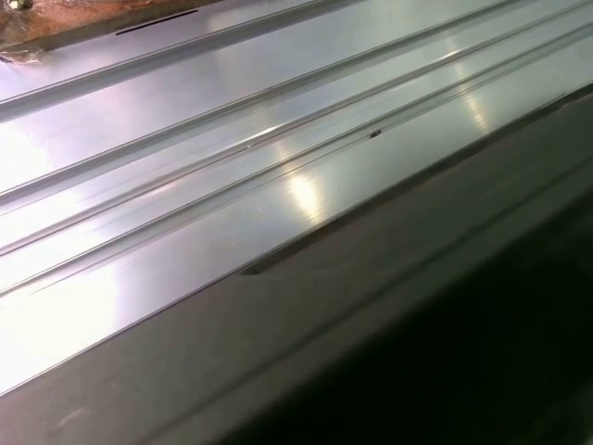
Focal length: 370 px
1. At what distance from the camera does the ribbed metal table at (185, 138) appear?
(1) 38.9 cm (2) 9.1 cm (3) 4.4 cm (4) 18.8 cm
4
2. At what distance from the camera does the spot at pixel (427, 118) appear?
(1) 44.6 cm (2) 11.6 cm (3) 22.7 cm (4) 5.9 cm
3
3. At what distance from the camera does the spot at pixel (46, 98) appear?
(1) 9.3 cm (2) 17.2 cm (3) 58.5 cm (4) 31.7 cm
2
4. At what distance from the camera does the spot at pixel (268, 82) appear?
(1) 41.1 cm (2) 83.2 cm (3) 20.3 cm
3
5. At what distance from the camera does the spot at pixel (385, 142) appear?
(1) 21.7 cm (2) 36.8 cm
1
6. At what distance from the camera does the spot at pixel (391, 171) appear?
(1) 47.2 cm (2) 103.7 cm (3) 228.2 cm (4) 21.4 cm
4
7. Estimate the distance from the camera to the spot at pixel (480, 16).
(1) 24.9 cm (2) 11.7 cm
1
